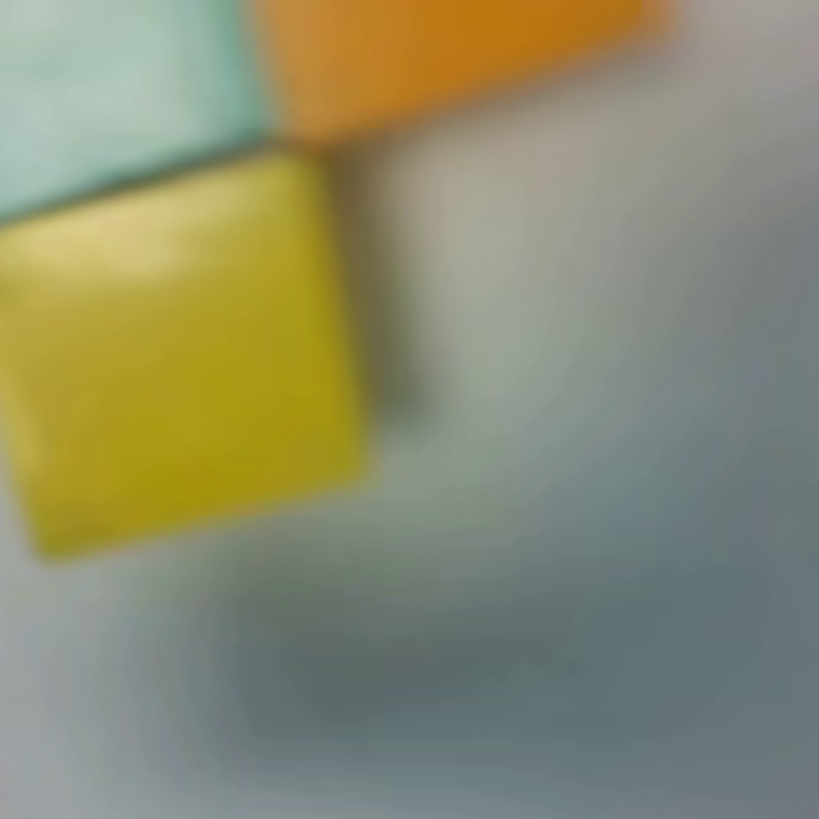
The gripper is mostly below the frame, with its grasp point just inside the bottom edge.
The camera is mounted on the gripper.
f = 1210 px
the teal cube vertical displacement from fingertip boresight, wrist camera (cm) ... up: 6
tool tip to the yellow block seen at <164, 341> (cm) ... 6
approach-axis distance from the gripper tips to the orange block seen at <359, 65> (cm) ... 4
the teal cube ahead of fingertips along the tool axis (cm) ... 3
fingertip-to-teal cube lateral offset (cm) ... left: 4
